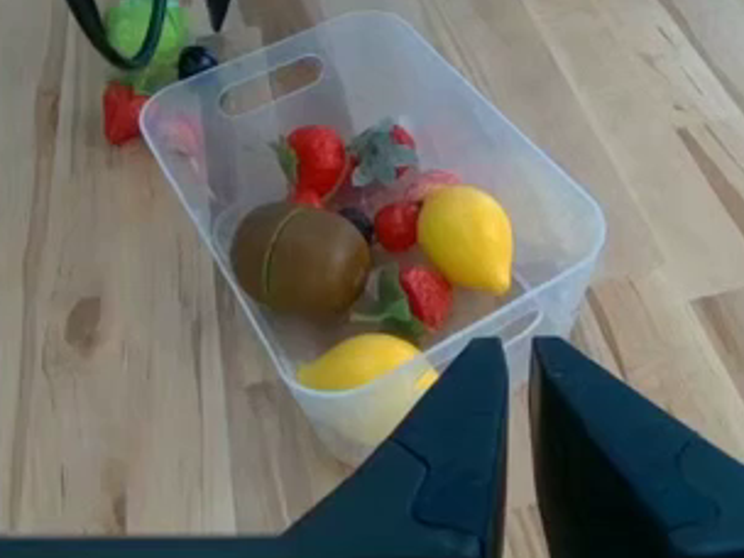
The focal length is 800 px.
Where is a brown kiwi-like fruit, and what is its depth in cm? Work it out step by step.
Location: (299, 248)
Edges: (232, 243), (365, 276)
Size in the image = sqrt((365 - 232)^2 + (276 - 243)^2) = 137 px
True size: about 6.6 cm
Depth = focal length * true size / size in the image = 800 * 6.6 / 137 = 38.5 cm
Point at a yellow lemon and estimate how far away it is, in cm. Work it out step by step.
Location: (463, 221)
Edges: (466, 187), (466, 285)
Size in the image = 285 - 187 = 98 px
True size: about 4.1 cm
Depth = focal length * true size / size in the image = 800 * 4.1 / 98 = 33.5 cm
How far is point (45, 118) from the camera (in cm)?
49.4
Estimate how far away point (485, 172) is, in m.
0.388
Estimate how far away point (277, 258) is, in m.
0.356
